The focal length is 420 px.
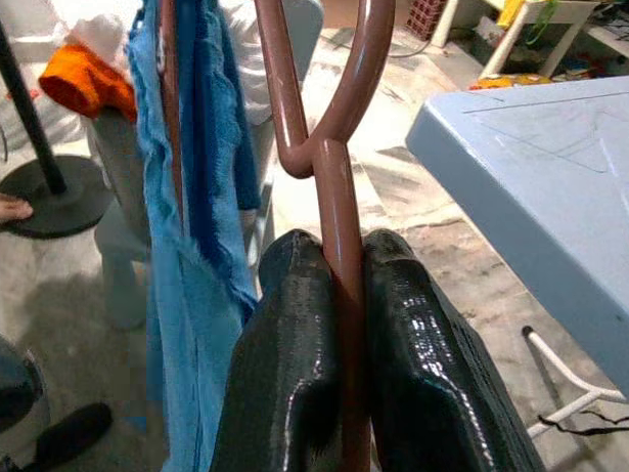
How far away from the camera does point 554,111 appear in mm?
385

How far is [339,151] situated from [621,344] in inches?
8.81

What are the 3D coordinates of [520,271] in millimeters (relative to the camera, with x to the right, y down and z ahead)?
(136, 24, 278)

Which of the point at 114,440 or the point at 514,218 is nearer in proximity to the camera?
the point at 514,218

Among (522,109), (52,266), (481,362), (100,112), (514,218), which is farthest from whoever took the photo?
(52,266)

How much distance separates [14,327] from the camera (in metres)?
0.897

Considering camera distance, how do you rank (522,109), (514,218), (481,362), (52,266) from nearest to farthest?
(481,362), (514,218), (522,109), (52,266)

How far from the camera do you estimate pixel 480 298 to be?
1.171 m

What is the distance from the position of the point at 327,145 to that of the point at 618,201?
0.306 metres

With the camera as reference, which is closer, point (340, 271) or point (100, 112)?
point (340, 271)

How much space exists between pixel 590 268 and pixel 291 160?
227mm

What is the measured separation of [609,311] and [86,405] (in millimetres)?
899

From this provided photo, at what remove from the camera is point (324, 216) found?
85 mm

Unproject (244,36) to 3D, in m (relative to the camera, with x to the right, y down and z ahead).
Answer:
(-0.084, -0.242, 0.501)

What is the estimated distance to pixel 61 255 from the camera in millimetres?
1019

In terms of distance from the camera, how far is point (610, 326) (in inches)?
9.13

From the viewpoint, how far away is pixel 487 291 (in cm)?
119.4

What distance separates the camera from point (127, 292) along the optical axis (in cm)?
87.7

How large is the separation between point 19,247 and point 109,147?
0.690 meters

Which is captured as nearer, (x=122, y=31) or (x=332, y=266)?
(x=332, y=266)

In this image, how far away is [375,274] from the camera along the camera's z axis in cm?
7.4

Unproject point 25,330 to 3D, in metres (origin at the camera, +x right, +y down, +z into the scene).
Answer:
(-0.628, 0.204, 0.898)

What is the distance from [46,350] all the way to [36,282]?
185 mm
